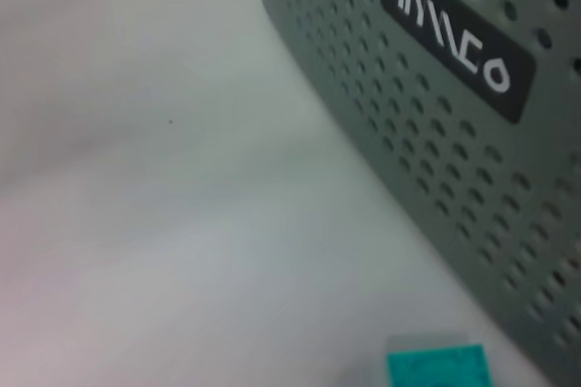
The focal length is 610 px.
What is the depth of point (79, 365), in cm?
21.2
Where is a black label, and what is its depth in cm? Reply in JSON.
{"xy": [490, 62], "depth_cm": 14.4}
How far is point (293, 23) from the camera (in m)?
0.262
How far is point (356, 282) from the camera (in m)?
0.225
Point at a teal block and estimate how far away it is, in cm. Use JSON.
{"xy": [445, 369], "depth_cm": 20.4}
